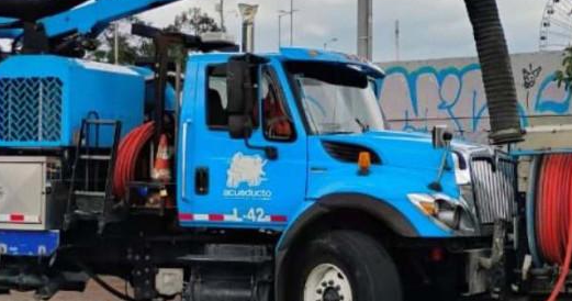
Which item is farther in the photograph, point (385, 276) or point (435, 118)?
point (435, 118)

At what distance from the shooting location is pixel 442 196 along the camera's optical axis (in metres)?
9.41

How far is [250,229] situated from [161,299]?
1.39m

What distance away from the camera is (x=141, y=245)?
11285 mm

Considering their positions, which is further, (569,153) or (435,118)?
(435,118)

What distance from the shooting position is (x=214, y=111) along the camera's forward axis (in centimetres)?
1052

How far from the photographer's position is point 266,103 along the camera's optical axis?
1027 cm

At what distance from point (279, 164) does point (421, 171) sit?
4.42ft

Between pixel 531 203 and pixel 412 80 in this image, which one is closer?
pixel 531 203

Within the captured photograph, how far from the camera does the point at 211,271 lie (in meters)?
10.5

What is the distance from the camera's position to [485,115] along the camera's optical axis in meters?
14.4

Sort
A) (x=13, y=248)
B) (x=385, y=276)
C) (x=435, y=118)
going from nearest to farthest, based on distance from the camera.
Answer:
(x=385, y=276)
(x=13, y=248)
(x=435, y=118)

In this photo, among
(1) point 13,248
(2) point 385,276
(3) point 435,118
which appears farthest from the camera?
(3) point 435,118

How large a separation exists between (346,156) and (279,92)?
0.90 meters

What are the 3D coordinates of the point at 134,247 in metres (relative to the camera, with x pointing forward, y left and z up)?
(11.32, 1.51, -0.97)

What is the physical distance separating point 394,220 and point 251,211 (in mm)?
1587

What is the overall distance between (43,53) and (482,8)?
4856mm

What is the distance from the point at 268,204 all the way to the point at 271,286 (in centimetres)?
74

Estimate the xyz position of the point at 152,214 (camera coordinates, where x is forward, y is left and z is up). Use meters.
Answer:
(11.04, 1.30, -0.63)

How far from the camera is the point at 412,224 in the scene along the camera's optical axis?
30.3 ft

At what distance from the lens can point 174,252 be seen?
10994 millimetres

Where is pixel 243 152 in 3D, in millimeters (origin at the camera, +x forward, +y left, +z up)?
(10313, 391, -14)

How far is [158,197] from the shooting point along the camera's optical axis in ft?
35.6
